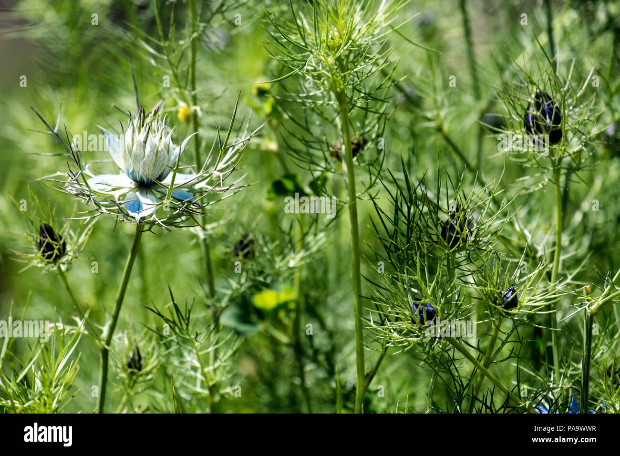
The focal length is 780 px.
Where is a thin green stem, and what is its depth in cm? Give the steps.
Location: (355, 246)
Endpoints: (342, 90), (359, 412)
Span in pixels = √((359 − 342)² + (412 − 90)²) = 322 px
Real span ≈ 8.9 cm
Depth = focal length × real span / span in pixels = 780 × 8.9 / 322 = 21.6 cm
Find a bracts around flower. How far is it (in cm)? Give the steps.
Location: (154, 173)
Endpoints: (46, 179), (238, 165)
Span in pixels = √((238 − 46)² + (179 − 165)²) = 193 px
Real span ≈ 4.9 cm
Depth = focal length × real span / span in pixels = 780 × 4.9 / 193 = 19.8 cm
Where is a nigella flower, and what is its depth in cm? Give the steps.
Location: (144, 166)
Endpoints: (138, 221), (150, 113)
Span in pixels = √((150 − 138)² + (221 − 113)²) = 109 px
Real span ≈ 2.8 cm
Depth = focal length × real span / span in pixels = 780 × 2.8 / 109 = 20.0 cm
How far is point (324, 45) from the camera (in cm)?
20.8
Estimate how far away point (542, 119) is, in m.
0.22
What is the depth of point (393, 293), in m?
0.21
